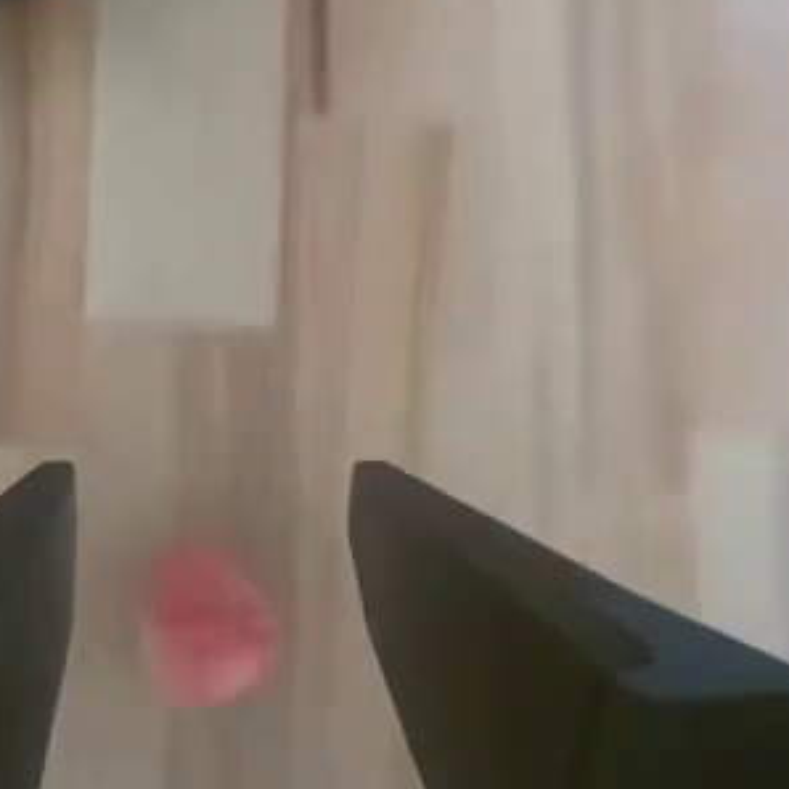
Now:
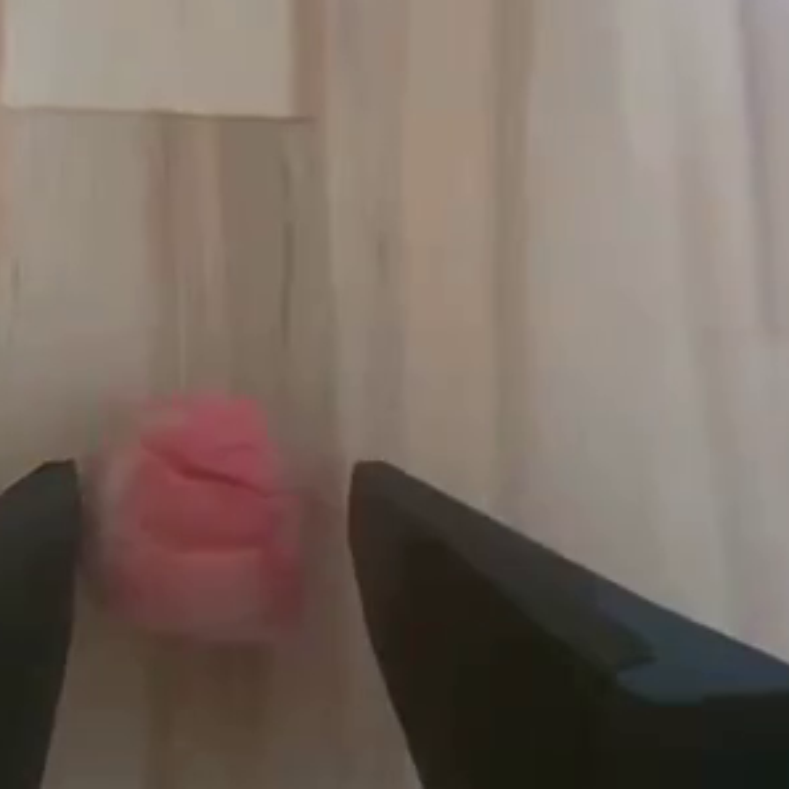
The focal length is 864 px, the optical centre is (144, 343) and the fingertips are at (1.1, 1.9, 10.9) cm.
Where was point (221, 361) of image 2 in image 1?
[219, 505]
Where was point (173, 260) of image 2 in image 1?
[190, 432]
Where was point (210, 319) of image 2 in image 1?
[213, 475]
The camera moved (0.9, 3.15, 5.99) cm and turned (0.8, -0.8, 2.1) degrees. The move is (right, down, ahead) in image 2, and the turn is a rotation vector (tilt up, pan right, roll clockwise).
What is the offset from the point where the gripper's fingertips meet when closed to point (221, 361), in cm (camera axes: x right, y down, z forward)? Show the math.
Same point in image 1: (219, 505)
Lens distortion: small
With the camera's turn undone = (219, 505) rotated by (-0.8, 0.8, -2.1) degrees = (238, 515)
Parallax in y = 515 − 361 = 154 px
Pixels from centre = 515 − 343 = 172 px
Depth = (focal length × move down − pixels from centre × move ahead) / parallax = (864 × 3.15 − 172 × 5.99) / 154 = (2721.6 − 1030.28) / 154 = 1691.32 / 154 = 11.0 cm
Right of the camera = (x − centre x) × depth / focal length = (221 − 144) × 11.0 / 864 = 1.0 cm
Down from the camera = (y − centre y) × depth / focal length = (361 − 343) × 11.0 / 864 = 0.2 cm
Offset = (right, down, depth) − fingertips = (1.0, 0.2, 11.0) − (1.1, 1.9, 10.9) = (-0.1, -1.7, 0.1) cm
Between the fingers? maybe
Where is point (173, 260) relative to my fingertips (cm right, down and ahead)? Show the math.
Same point in image 1: (190, 432)
Lens distortion: small
With the camera's turn undone = (190, 432) rotated by (-0.8, 0.8, -2.1) degrees = (206, 442)
Parallax in y = 442 − 260 = 182 px
Pixels from centre = 442 − 343 = 99 px
Depth = (focal length × move down − pixels from centre × move ahead) / parallax = (864 × 3.15 − 99 × 5.99) / 182 = (2721.6 − 593.01) / 182 = 2128.59 / 182 = 11.7 cm
Right of the camera = (x − centre x) × depth / focal length = (173 − 144) × 11.7 / 864 = 0.4 cm
Down from the camera = (y − centre y) × depth / focal length = (260 − 343) × 11.7 / 864 = -1.1 cm
Offset = (right, down, depth) − fingertips = (0.4, -1.1, 11.7) − (1.1, 1.9, 10.9) = (-0.7, -3.0, 0.8) cm
Between the fingers? no
